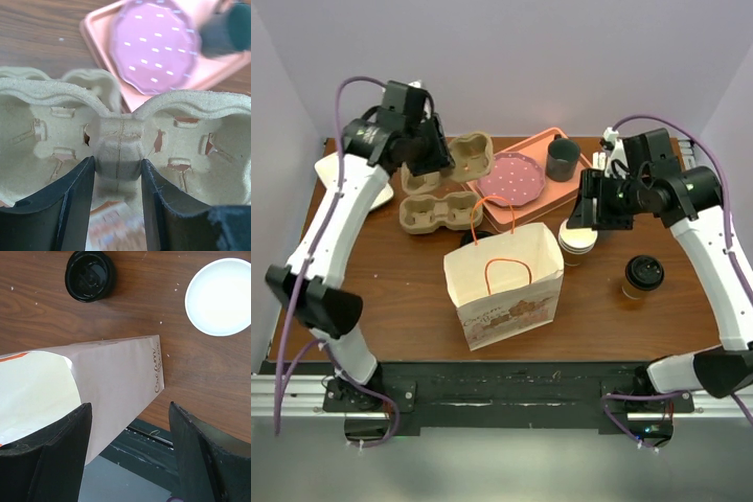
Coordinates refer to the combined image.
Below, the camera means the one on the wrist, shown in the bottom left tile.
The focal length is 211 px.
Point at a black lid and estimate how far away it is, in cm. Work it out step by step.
Pixel: (90, 274)
Edges: (65, 274), (115, 274)
Span in the image = 115 - 65 = 50 px
Real span: about 9.3 cm
Distance = focal length * real span / span in the image = 211 * 9.3 / 50 = 39.2 cm
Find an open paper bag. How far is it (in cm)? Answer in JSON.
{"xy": [111, 384], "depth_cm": 24.0}
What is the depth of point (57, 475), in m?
0.078
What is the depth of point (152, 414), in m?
0.467
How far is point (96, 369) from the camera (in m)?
0.214
